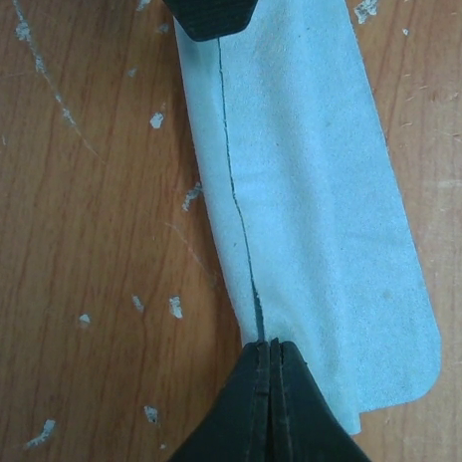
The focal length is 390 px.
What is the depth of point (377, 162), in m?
0.12
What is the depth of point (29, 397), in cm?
11.1
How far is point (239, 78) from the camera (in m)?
0.12
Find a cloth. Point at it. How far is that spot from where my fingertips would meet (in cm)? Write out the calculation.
Where the fingertips would meet: at (269, 366), depth ≈ 9.5 cm
Cloth: at (317, 248), depth ≈ 10.9 cm
Forward = object depth − fingertip depth = 10.9 − 9.5 = 1.4 cm
Right of the fingertips ≈ 1.4 cm
Down from the fingertips ≈ -2.8 cm
Total distance = √(forward² + right² + down²) = √(1.4² + 1.4² + (-2.8)²) = 3.4 cm
